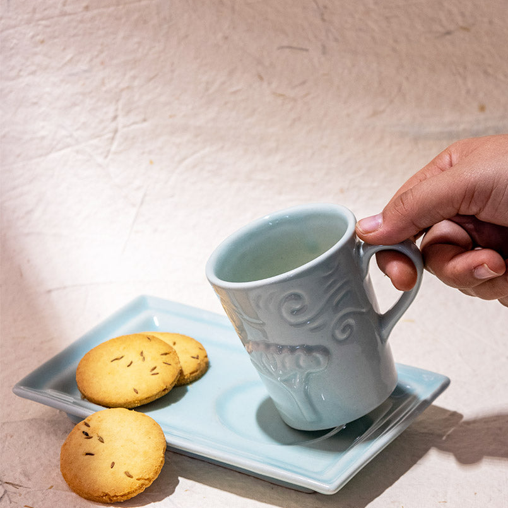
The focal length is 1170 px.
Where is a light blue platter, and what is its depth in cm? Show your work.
Pixel: (238, 404)
Opposite edges: (50, 359), (389, 441)
Size in the image = √((389 − 50)² + (441 − 359)²) = 349 px
True size ≈ 19.0 cm
Depth = focal length × true size ÷ size in the image = 1170 × 19.0 ÷ 349 = 63.7 cm
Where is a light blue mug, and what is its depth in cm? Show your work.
Pixel: (310, 313)
Opposite edges: (272, 214), (353, 419)
Size in the image = √((353 − 272)² + (419 − 214)²) = 220 px
True size ≈ 11.2 cm
Depth = focal length × true size ÷ size in the image = 1170 × 11.2 ÷ 220 = 59.6 cm
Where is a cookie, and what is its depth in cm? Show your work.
Pixel: (113, 455)
Opposite edges: (64, 476), (163, 433)
Size in the image = √((163 − 64)² + (476 − 433)²) = 108 px
True size ≈ 5.5 cm
Depth = focal length × true size ÷ size in the image = 1170 × 5.5 ÷ 108 = 59.6 cm
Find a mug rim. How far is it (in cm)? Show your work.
Pixel: (265, 221)
Opposite edges: (207, 274), (352, 214)
Size in the image = √((352 − 207)² + (274 − 214)²) = 157 px
True size ≈ 8.1 cm
Depth = focal length × true size ÷ size in the image = 1170 × 8.1 ÷ 157 = 60.4 cm
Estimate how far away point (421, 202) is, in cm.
61.3
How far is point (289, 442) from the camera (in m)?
0.618
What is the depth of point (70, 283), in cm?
84.4
